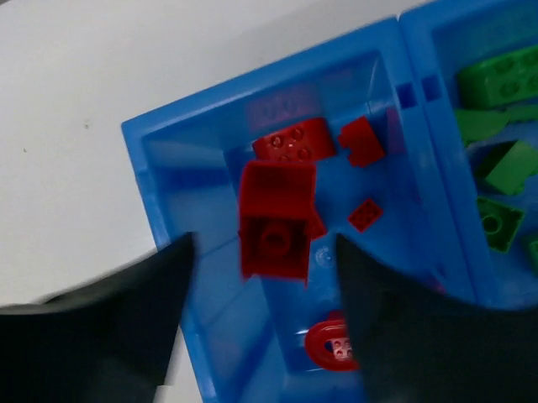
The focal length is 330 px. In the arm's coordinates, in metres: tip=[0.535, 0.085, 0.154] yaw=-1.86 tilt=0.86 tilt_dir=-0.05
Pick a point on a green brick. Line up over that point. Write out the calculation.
Green brick: at (501, 80)
Where the gripper would land: (309, 216)
Offset right in the picture ≈ 0.129 m
Offset up in the picture ≈ 0.096 m
Picture right, in the arm's axes = (cos(yaw), sin(yaw)) = (cos(-1.86), sin(-1.86)) = (-0.285, -0.958)
Picture up, in the arm's axes = (-sin(yaw), cos(yaw)) = (0.958, -0.285)
Move = offset right * picture right + offset up * picture up = 0.129 * (-0.285, -0.958) + 0.096 * (0.958, -0.285) = (0.055, -0.151) m
Goal = tip + move = (0.535, 0.085) + (0.055, -0.151) = (0.590, -0.066) m
Distance to move = sqrt(0.055^2 + (-0.151)^2) = 0.161 m
Already lined up (within 0.02 m)? 0.161 >= 0.02, so no
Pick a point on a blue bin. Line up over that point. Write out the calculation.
Blue bin: at (450, 35)
Where the gripper would land: (309, 216)
Offset right in the picture ≈ 0.083 m
Offset up in the picture ≈ 0.099 m
Picture right, in the arm's axes = (cos(yaw), sin(yaw)) = (cos(-1.86), sin(-1.86)) = (-0.285, -0.958)
Picture up, in the arm's axes = (-sin(yaw), cos(yaw)) = (0.958, -0.285)
Move = offset right * picture right + offset up * picture up = 0.083 * (-0.285, -0.958) + 0.099 * (0.958, -0.285) = (0.071, -0.108) m
Goal = tip + move = (0.535, 0.085) + (0.071, -0.108) = (0.606, -0.023) m
Distance to move = sqrt(0.071^2 + (-0.108)^2) = 0.129 m
Already lined up (within 0.02 m)? 0.129 >= 0.02, so no
